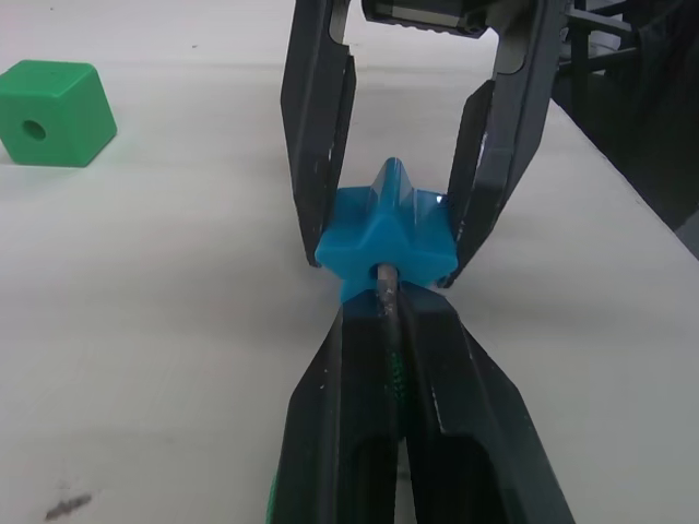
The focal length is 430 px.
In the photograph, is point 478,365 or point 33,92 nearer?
point 478,365

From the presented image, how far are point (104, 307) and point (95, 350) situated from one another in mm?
14

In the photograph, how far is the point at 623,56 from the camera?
81.5 centimetres

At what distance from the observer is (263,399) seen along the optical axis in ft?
0.307

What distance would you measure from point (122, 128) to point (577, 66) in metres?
0.925

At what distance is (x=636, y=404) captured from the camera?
0.316ft

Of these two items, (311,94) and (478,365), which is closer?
(478,365)

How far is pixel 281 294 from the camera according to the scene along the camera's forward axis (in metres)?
0.114

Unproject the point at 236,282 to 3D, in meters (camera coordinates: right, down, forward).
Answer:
(-0.031, 0.006, 0.118)

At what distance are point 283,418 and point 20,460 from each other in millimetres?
51

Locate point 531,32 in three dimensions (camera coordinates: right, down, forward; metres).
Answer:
(0.040, -0.050, 0.094)

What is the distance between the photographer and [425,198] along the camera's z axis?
112 mm

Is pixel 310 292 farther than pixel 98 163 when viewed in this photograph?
No

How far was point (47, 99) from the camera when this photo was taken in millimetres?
144

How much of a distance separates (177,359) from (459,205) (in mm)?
76

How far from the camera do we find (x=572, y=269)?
0.128 m

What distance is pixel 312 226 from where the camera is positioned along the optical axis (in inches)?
4.15
